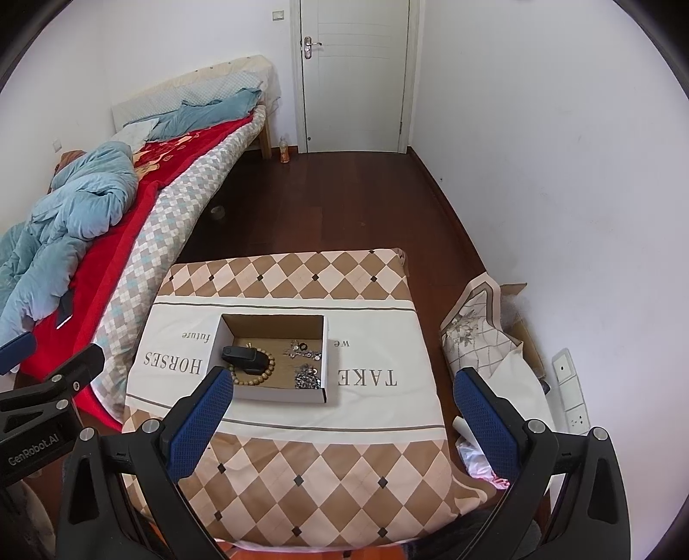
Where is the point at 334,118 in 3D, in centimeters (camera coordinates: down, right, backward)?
(-140.5, -6.6, -181.3)

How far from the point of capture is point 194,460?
0.067 metres

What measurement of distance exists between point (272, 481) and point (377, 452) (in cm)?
16.1

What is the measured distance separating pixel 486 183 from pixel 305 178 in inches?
48.17

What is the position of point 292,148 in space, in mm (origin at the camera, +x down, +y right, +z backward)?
(-1230, -429, -2000)

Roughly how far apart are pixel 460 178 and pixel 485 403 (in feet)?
4.754

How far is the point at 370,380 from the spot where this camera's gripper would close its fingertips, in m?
0.304

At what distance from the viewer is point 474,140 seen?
1.003m

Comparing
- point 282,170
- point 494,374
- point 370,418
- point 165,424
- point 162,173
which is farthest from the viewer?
point 282,170

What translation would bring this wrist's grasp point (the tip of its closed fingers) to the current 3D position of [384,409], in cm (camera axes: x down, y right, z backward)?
(14.4, 6.4, -25.0)

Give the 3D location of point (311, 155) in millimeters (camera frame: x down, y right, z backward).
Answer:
(-1151, -260, -2014)

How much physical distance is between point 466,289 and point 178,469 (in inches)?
30.69

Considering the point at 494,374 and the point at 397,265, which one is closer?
the point at 397,265

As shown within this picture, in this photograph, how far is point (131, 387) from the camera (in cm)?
37.2

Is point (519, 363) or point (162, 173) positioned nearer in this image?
point (519, 363)

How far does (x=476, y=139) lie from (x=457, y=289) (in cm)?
73.3

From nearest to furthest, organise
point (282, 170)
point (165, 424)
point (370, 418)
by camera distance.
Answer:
point (165, 424), point (370, 418), point (282, 170)

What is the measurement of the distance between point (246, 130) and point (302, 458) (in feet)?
5.188

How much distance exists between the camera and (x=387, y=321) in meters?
0.483

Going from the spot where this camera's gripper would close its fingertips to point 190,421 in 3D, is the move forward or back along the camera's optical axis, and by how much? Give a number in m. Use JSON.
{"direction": "back", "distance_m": 0.059}

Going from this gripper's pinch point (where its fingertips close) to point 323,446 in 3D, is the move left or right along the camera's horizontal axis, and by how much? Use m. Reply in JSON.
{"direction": "left", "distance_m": 0.029}

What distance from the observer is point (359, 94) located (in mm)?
1639

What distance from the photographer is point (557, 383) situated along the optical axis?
1.901 ft

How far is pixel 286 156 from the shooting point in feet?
6.292

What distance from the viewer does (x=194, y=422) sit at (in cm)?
7.3

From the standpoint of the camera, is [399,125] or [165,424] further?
[399,125]

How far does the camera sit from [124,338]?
0.457m
